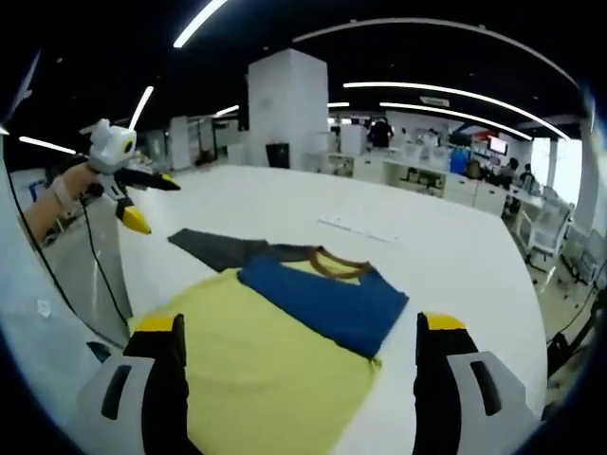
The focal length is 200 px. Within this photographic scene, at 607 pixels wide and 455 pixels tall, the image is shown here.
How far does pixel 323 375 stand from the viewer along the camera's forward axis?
206 mm

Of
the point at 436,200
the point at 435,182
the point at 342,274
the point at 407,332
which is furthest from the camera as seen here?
the point at 435,182

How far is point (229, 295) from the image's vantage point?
1.130ft

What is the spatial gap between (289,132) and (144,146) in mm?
5067

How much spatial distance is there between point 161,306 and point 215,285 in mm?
125

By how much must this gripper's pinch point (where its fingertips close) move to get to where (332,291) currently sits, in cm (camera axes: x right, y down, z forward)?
(4.8, 6.1, 22.1)

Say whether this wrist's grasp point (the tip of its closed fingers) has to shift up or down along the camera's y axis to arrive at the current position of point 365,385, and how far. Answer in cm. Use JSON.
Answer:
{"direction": "down", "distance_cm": 14.4}

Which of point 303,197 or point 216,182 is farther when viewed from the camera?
point 216,182

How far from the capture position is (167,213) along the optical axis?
75.7 cm

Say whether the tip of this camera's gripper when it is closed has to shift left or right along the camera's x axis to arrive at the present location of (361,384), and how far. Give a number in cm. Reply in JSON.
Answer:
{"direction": "right", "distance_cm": 6.7}

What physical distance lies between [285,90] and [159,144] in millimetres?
4898

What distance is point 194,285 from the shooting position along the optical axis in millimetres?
358

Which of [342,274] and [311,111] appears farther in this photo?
[311,111]

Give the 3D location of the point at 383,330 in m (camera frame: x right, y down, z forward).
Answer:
(0.126, 0.155, 0.255)

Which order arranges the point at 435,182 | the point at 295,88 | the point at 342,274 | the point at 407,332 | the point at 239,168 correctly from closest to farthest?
the point at 407,332, the point at 342,274, the point at 239,168, the point at 295,88, the point at 435,182

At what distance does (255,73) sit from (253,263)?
3.598 meters

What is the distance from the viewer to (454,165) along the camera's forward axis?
1717mm

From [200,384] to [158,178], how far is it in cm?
35.5

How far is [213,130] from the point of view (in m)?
6.498

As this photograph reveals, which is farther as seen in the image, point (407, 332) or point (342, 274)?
point (342, 274)

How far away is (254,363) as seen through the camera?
224 millimetres

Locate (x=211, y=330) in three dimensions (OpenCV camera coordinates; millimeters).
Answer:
(-140, 164, 270)

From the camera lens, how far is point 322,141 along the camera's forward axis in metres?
2.640

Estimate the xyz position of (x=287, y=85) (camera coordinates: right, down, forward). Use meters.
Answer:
(-0.177, -2.133, 2.479)

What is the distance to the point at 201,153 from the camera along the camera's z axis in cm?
650.1

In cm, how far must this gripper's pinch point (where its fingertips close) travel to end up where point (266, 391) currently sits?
16.8

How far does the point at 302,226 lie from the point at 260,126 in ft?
10.150
